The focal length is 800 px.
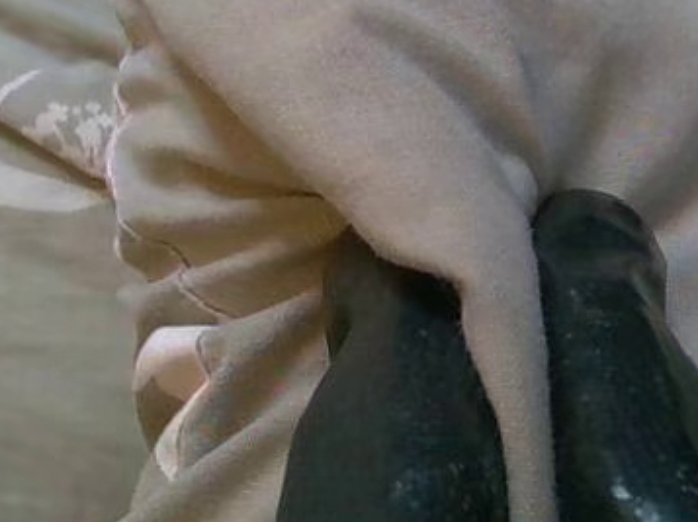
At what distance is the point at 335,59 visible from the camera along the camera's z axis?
0.252ft

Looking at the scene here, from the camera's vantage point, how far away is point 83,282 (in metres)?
0.277

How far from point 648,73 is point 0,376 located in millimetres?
238

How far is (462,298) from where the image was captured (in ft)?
0.209

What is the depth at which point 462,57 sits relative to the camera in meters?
0.079

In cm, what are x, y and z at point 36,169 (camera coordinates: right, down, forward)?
(-10.9, -3.3, 28.6)

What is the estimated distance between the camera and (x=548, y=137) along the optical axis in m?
0.087

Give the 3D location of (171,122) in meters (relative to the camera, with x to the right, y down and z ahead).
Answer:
(-0.026, -0.021, 0.120)

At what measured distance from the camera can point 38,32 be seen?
29.6cm

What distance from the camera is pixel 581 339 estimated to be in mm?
62

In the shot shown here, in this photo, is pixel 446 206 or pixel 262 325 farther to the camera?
pixel 262 325

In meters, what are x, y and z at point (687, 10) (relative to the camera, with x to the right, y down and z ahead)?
(0.046, -0.034, 0.099)

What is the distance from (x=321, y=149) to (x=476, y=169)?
1.5 cm

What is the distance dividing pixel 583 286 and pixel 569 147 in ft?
0.098

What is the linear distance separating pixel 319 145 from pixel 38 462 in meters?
0.224

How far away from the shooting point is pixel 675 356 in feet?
0.203

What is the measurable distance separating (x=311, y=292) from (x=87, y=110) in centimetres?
20.9

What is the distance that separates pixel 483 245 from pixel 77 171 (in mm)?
248

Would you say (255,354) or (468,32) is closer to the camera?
(468,32)

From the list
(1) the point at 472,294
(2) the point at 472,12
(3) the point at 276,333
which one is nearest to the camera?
(1) the point at 472,294

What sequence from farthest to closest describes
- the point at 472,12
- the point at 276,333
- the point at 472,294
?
the point at 276,333 > the point at 472,12 > the point at 472,294

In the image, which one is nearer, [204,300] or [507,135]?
[507,135]

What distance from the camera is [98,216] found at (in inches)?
11.11
